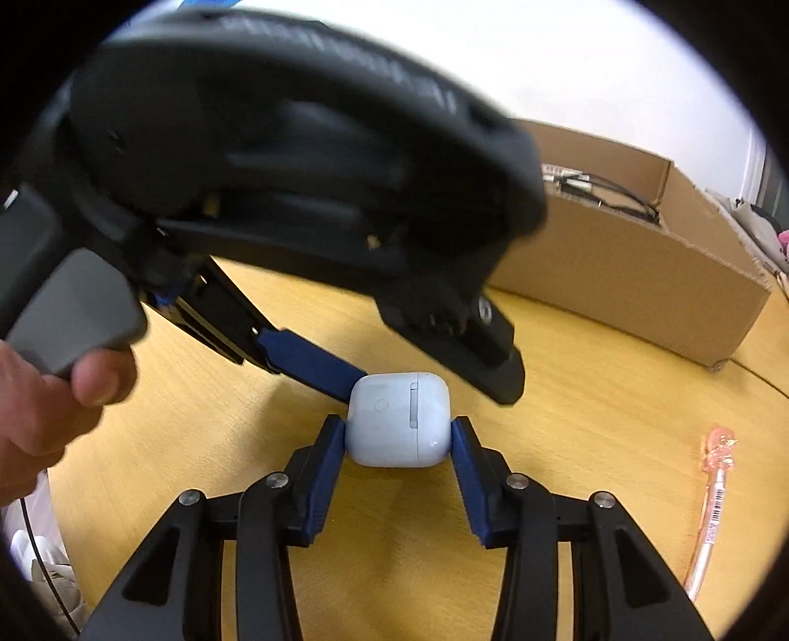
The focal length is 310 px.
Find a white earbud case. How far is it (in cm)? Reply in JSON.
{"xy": [398, 425], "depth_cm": 10.9}
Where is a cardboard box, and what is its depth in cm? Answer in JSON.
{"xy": [641, 276], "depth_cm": 12.8}
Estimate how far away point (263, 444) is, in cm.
13.9
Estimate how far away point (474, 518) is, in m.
0.07
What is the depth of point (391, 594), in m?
0.09
